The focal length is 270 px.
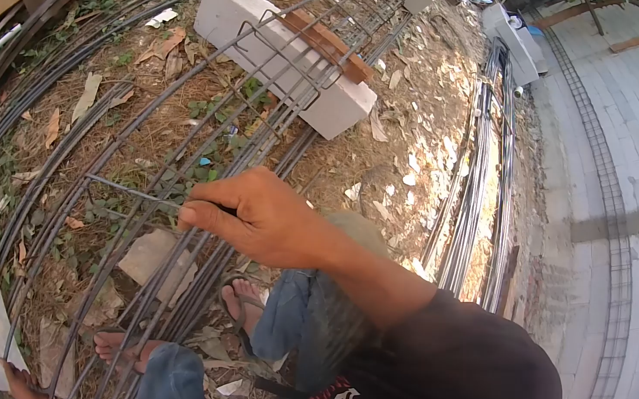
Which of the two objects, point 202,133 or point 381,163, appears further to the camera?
point 381,163

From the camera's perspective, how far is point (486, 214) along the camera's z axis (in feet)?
4.598

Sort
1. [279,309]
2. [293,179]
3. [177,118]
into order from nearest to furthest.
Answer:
[279,309] → [177,118] → [293,179]

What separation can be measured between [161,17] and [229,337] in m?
0.945

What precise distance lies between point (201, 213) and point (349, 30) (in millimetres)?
1155

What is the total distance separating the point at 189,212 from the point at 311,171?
2.063 ft

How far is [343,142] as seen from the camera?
2.959 ft

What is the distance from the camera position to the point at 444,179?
1.208 m

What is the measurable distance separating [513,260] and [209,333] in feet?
6.306

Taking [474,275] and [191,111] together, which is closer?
[191,111]

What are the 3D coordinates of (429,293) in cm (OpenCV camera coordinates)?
(14.9, 12.9, 32.5)

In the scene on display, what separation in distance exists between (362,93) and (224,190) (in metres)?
0.593

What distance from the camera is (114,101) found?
1.595ft

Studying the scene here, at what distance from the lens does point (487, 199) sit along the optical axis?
4.638 feet

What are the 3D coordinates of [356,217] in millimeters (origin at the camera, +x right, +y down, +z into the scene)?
(55, 28, 398)

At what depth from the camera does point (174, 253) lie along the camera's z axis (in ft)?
1.291

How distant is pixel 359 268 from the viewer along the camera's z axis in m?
0.251

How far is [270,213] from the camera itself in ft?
0.670

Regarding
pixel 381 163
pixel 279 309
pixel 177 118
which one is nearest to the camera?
pixel 279 309

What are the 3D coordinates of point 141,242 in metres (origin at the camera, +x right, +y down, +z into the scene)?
(-0.380, 0.094, 0.474)

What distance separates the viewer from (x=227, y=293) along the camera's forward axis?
1.847 ft

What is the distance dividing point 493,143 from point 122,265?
2.200 m
